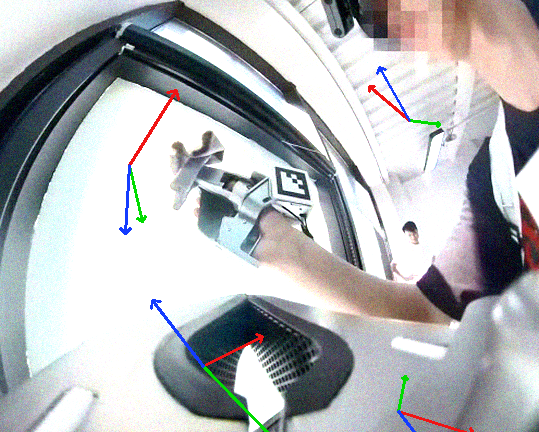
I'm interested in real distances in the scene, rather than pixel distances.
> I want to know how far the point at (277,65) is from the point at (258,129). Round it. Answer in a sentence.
It comes to 0.97 meters.
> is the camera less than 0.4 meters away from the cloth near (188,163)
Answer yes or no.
yes
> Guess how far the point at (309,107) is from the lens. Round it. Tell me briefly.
Somewhere near 1.33 meters.
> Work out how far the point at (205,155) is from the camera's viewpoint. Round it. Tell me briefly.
Somewhere near 0.21 meters.
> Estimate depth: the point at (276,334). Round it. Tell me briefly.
Estimated at 0.08 meters.
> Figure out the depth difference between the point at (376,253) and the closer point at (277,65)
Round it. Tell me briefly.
About 0.69 meters.
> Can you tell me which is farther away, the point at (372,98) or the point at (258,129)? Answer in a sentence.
The point at (372,98) is deeper.
